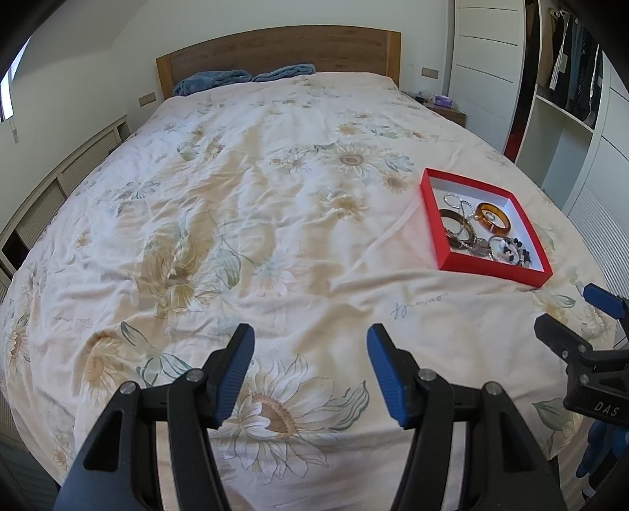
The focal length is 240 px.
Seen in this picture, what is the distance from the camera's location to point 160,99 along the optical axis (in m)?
1.343

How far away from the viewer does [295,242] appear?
0.316m

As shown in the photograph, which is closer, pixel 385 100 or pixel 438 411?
pixel 438 411

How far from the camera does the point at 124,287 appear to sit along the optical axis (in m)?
0.244

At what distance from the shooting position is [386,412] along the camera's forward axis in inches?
6.72

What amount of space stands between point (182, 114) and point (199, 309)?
1206mm

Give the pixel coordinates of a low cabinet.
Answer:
(59, 173)

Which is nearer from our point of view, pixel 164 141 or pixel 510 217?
pixel 510 217

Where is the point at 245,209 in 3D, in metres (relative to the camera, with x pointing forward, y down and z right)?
(0.371, -0.089, -0.106)

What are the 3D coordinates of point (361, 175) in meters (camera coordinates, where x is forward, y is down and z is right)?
(0.415, -0.164, 0.092)

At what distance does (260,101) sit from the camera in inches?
34.43

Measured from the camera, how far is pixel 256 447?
0.149 metres

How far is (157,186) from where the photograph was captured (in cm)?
42.2

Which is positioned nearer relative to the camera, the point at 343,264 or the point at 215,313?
the point at 215,313

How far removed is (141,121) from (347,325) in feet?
7.704

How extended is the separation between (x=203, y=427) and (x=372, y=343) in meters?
0.082

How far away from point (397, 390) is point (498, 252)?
35.0 cm

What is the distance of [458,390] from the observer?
0.218ft
